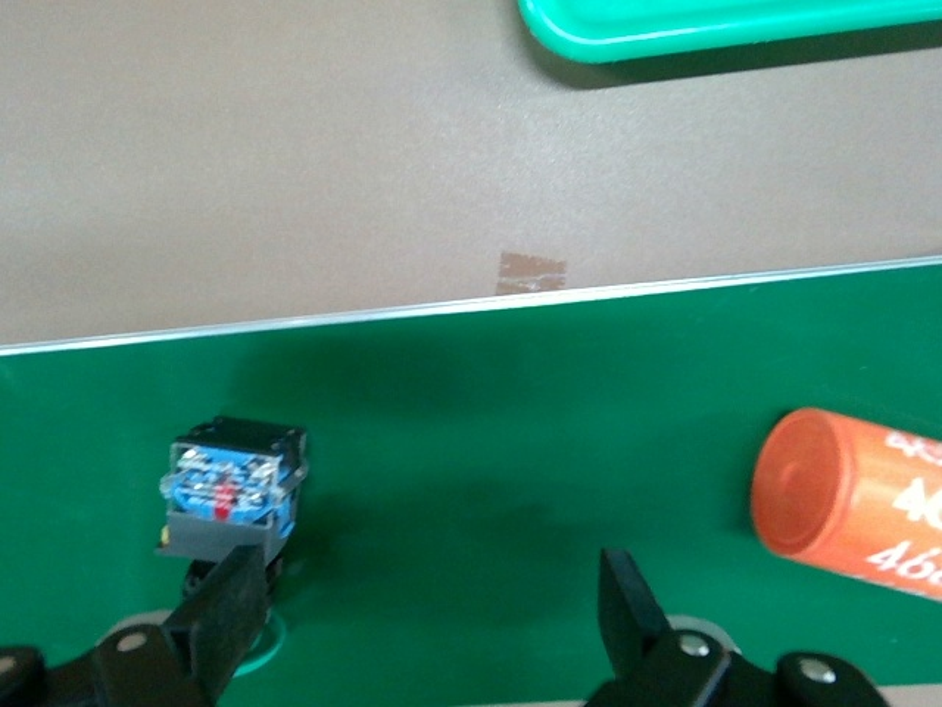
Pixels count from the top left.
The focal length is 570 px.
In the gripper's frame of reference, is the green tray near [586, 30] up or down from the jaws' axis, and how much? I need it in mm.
176 millimetres up
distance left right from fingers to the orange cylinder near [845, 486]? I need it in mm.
114 millimetres right
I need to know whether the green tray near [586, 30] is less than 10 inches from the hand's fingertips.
yes
